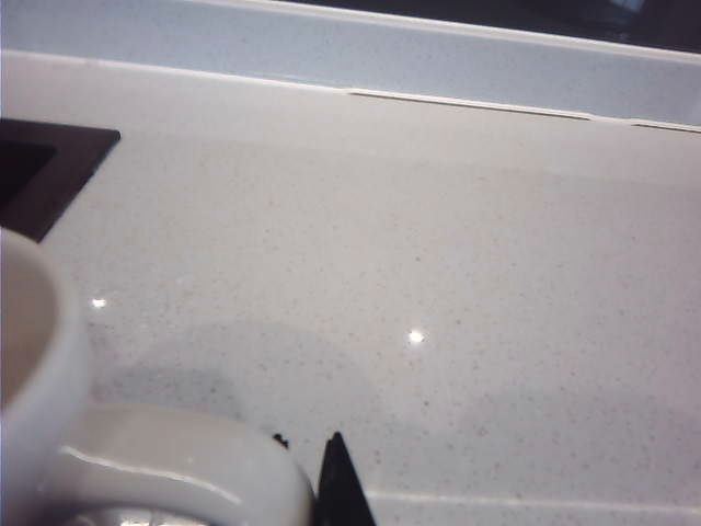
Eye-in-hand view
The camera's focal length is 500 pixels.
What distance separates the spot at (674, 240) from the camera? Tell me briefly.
11.4 inches from the camera.
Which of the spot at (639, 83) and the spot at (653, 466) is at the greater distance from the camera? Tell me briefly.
Probably the spot at (639, 83).
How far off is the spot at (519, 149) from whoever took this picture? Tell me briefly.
13.9 inches.
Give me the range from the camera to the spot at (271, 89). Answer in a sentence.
The camera is 14.8 inches from the spot at (271, 89).
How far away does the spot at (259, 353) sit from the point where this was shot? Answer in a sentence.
The spot at (259, 353) sits about 7.5 inches away.
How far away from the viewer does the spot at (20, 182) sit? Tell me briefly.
9.8 inches from the camera.
